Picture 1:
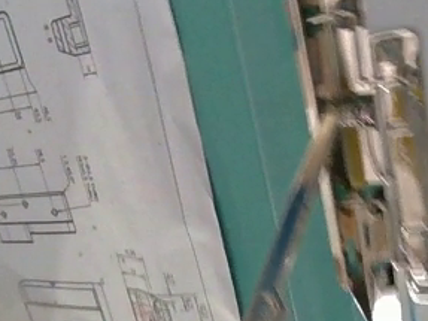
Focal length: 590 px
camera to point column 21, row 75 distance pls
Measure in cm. The camera is 21.6 centimeters from point column 21, row 75.
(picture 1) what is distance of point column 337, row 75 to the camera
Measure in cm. 15.2 centimeters, roughly.
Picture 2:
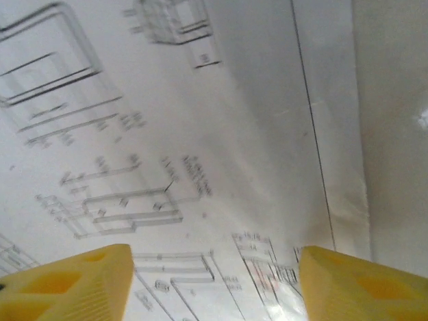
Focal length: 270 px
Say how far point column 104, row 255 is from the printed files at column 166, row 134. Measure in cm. Straight line: 4.2 centimeters.
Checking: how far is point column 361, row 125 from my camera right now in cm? 7.1 centimeters or so.
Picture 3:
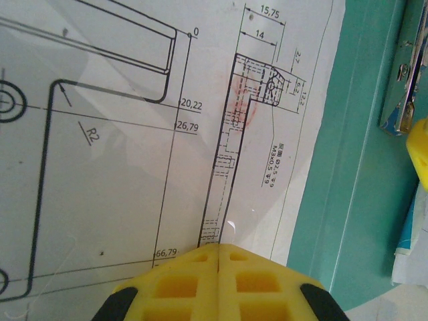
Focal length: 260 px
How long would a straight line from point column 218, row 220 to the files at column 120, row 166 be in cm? Roughly 3.7 centimeters.
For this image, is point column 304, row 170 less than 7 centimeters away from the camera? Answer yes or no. no
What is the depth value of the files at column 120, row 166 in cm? Estimated at 6.5 centimeters.
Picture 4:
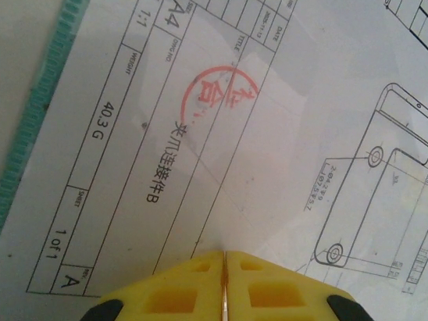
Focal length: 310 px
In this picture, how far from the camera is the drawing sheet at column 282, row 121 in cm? The drawing sheet at column 282, row 121 sits about 9.1 centimeters away.
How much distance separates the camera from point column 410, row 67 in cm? Around 11.0 centimeters.
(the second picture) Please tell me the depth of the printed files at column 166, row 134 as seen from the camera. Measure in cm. Roughly 8.9 centimeters.
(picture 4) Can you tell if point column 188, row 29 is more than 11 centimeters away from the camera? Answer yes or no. no
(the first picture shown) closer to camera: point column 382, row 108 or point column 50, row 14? Point column 382, row 108, I think.
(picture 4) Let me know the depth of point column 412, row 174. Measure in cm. 12.5 centimeters, roughly.
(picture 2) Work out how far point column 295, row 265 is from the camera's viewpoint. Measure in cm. The depth is 11.0 centimeters.
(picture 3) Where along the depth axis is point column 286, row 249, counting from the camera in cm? Maybe 10.9 centimeters.
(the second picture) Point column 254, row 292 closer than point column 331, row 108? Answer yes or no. no
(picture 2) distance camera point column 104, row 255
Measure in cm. Roughly 8.0 centimeters from the viewpoint.
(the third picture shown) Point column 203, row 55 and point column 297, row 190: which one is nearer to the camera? Looks like point column 203, row 55.
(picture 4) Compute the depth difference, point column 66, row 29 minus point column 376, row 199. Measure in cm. Close to -5.6 centimeters.
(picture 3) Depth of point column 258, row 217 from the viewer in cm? Around 9.5 centimeters.
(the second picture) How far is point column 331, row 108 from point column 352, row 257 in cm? I'd say 4.5 centimeters.
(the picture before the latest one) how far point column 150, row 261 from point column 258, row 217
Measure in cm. Around 4.1 centimeters.
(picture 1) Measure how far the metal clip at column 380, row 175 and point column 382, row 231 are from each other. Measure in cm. My estimate is 1.6 centimeters.
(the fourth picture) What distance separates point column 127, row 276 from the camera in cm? Close to 8.1 centimeters.
